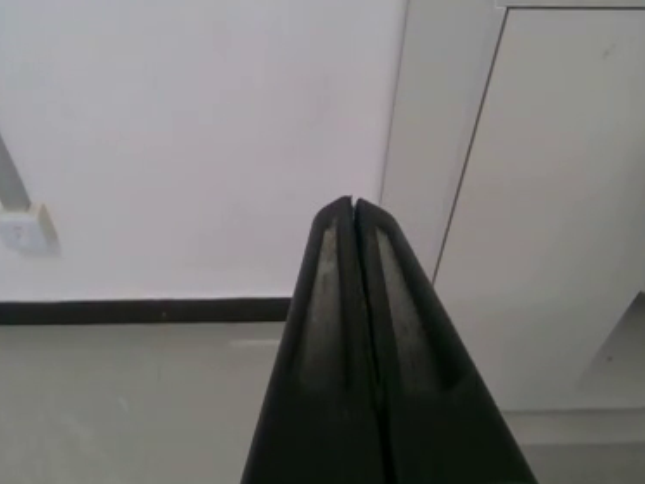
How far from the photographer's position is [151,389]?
1.053 meters

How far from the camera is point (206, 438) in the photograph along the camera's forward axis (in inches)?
39.59

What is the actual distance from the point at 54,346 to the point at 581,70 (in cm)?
103.5

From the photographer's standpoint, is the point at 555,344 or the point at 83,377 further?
the point at 83,377

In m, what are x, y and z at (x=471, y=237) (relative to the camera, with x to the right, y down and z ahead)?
(0.158, -0.005, 0.606)

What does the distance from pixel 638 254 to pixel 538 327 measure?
16.0cm

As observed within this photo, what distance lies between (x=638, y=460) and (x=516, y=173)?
80.0cm

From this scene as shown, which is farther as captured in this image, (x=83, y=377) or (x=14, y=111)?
(x=83, y=377)

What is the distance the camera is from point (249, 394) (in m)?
1.053

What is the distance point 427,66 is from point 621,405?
0.689 m

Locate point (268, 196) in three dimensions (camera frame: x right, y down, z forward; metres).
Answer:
(-0.092, -0.077, 0.932)

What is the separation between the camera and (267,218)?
96.7 centimetres

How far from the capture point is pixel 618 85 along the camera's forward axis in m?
0.485

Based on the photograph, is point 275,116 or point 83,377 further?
point 83,377

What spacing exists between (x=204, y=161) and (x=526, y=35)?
0.552m

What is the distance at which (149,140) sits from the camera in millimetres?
838

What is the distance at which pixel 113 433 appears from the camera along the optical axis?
997 mm

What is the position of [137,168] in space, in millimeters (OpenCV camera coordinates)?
(-293, -116, 871)

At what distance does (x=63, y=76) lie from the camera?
0.756 metres

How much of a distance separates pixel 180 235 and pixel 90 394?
35.6 centimetres

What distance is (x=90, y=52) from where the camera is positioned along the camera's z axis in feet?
2.417
